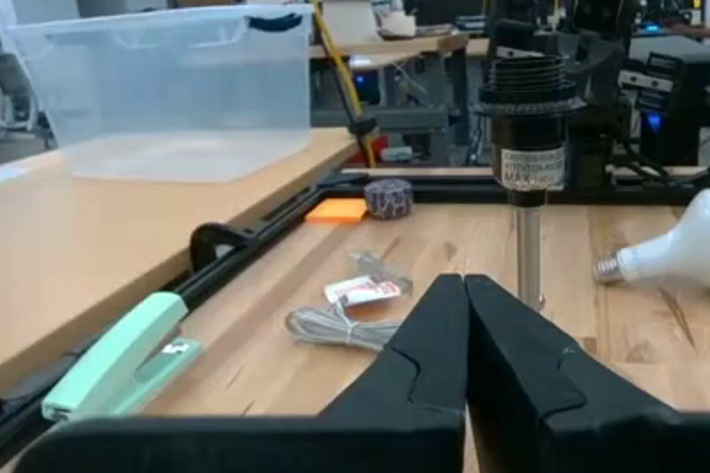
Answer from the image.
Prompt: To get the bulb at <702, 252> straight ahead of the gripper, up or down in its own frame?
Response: down

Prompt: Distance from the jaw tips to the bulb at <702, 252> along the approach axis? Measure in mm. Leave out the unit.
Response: 331

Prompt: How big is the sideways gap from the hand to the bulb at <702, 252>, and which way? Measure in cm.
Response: 22.2 right

